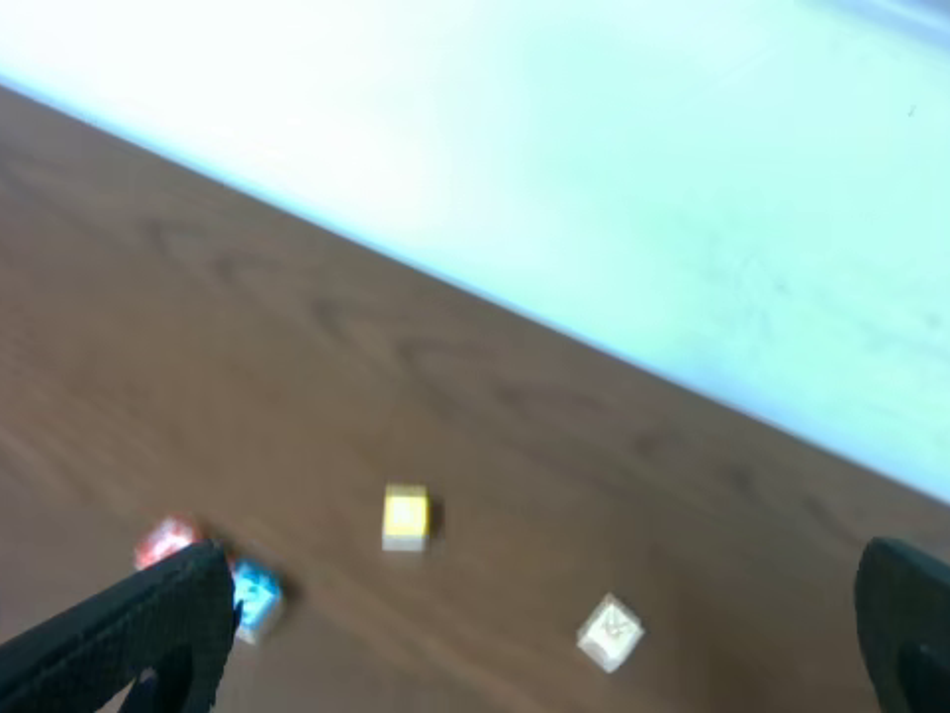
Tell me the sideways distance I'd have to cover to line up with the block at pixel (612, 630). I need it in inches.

Right: 2.1 in

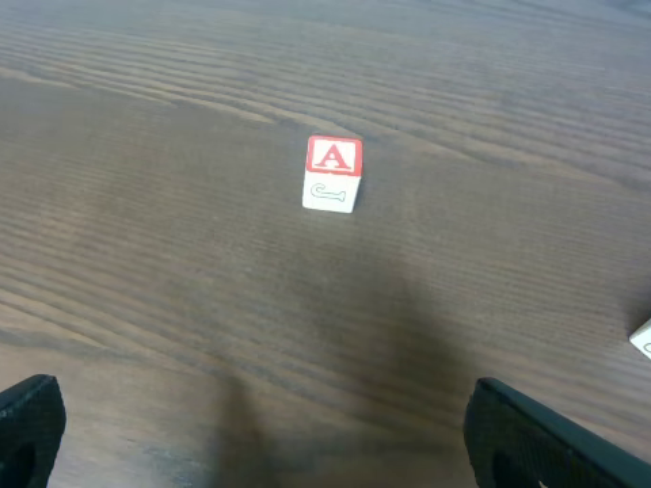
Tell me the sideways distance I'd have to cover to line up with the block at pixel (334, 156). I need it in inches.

Right: 1.6 in

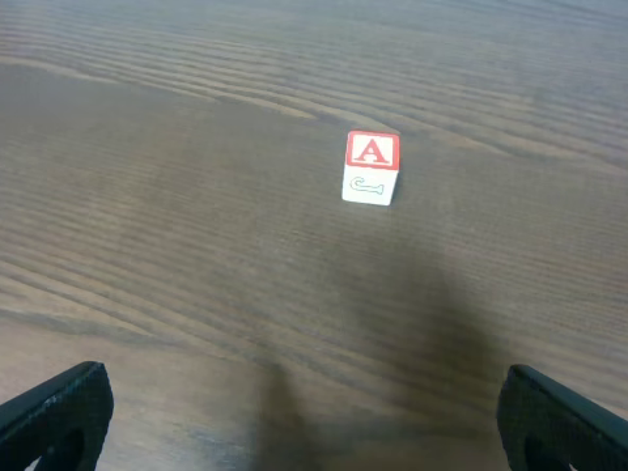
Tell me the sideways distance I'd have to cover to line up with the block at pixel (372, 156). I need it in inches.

Right: 1.6 in

